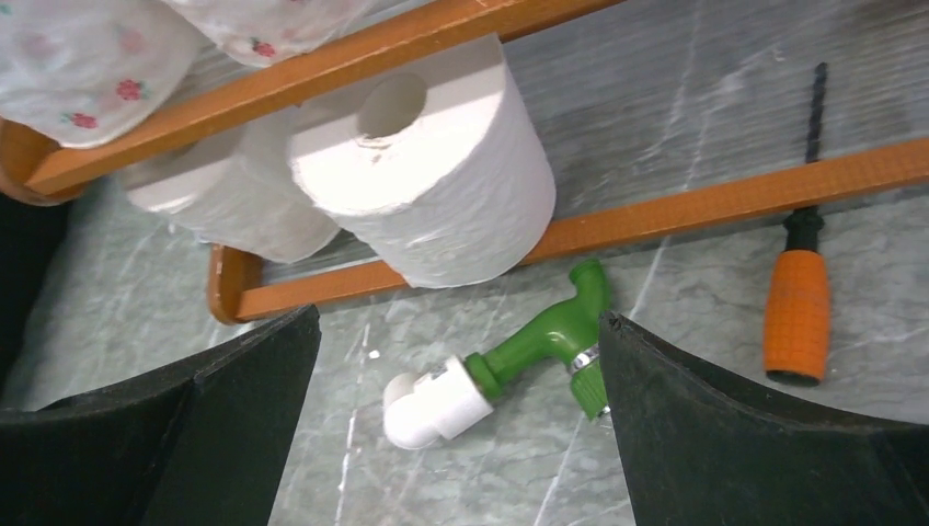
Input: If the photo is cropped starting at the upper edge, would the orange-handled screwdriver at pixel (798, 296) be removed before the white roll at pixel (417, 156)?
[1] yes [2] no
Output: 2
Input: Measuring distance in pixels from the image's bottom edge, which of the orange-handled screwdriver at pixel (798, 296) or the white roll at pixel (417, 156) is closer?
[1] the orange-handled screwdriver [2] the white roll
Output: 1
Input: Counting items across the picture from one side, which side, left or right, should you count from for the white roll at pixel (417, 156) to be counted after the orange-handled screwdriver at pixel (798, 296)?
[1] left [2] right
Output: 2
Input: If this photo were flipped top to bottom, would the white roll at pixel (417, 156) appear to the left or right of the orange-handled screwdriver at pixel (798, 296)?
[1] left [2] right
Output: 1
